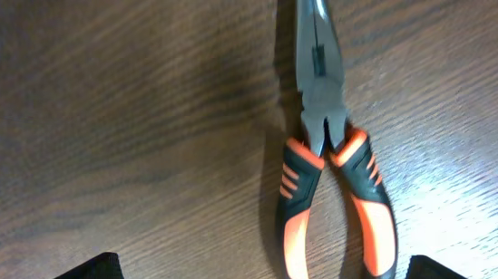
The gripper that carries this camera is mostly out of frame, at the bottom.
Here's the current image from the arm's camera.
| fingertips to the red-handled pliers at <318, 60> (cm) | right by 2.2, up by 6.0, forward by 5.0 |
